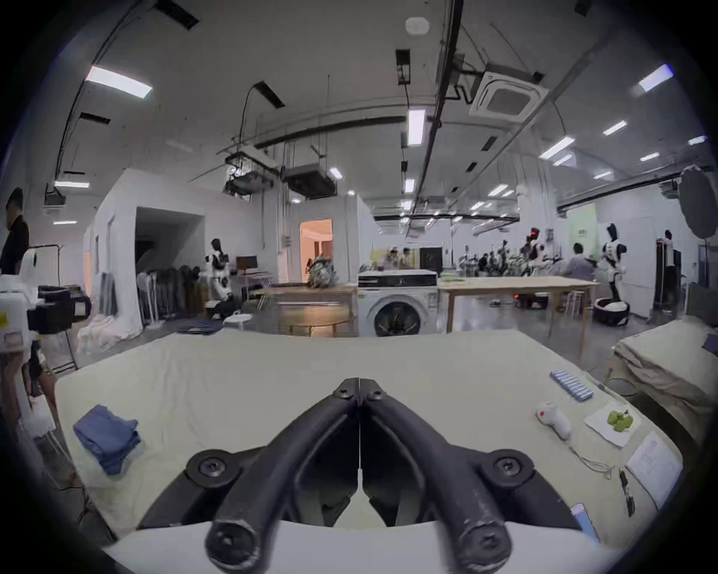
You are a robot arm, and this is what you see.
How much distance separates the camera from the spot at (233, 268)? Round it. Looks like 209 inches.
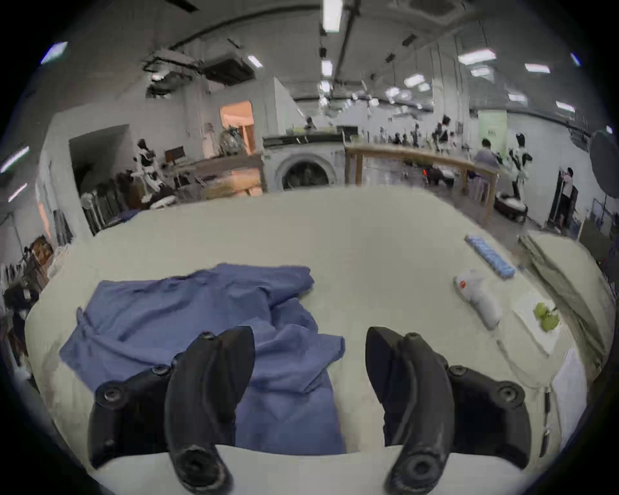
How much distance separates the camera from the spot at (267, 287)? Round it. Looks like 10 inches.
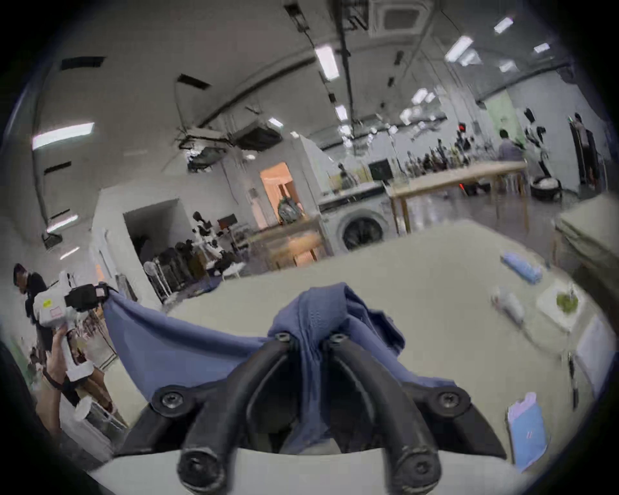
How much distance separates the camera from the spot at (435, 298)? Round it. Looks like 18 inches.
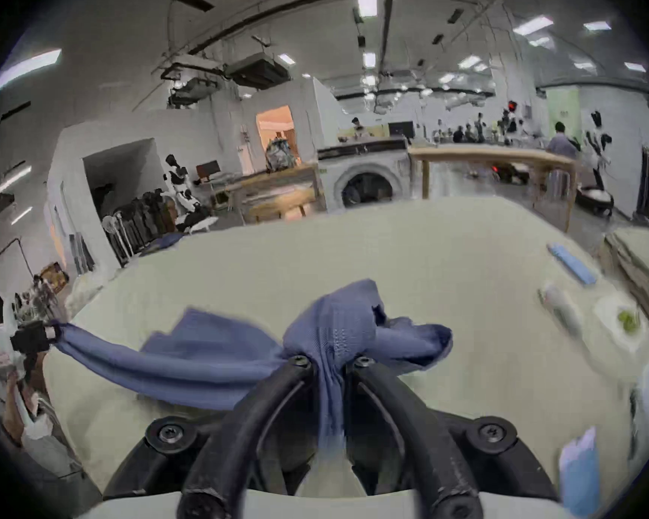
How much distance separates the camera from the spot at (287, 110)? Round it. Looks like 207 inches.
